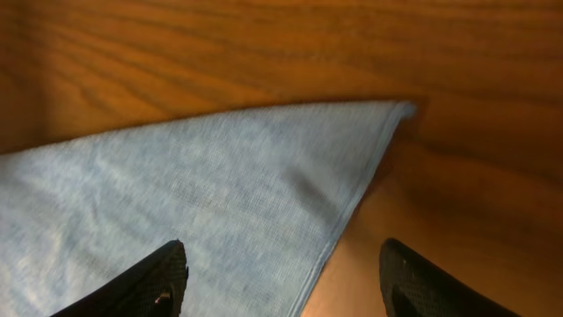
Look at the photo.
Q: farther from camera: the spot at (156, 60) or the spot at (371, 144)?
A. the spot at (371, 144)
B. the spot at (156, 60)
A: B
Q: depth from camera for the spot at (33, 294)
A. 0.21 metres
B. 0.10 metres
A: A
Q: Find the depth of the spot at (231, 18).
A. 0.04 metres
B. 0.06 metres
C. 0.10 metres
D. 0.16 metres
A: D
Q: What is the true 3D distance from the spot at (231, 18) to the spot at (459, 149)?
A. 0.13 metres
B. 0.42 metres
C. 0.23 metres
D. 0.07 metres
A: A
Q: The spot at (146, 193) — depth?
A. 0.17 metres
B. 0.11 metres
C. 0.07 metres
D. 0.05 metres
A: A
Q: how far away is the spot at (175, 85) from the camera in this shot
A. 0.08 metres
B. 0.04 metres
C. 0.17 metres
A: C
